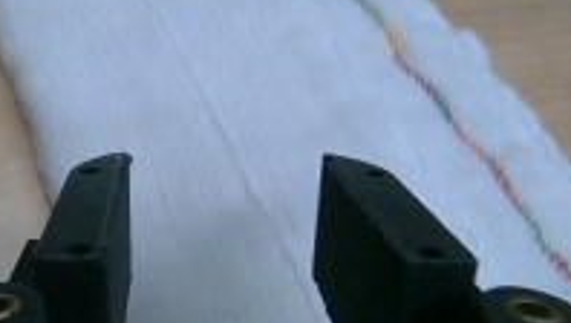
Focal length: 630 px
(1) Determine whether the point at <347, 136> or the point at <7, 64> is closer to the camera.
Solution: The point at <7, 64>.
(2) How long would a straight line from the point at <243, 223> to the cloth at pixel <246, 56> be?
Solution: 54 mm.
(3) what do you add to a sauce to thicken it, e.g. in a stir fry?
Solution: A cornstarch slurry
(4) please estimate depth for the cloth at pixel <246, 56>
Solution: 180 mm.
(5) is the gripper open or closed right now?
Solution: The gripper is open, with a clear gap between its two jaws.
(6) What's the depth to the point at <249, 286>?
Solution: 140 mm.
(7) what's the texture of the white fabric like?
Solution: Fine ribbed lines
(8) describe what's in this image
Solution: Two black gripper jaws are over a white cloth with a line of multicolored stitching, lying on a light brown wood-look surface.
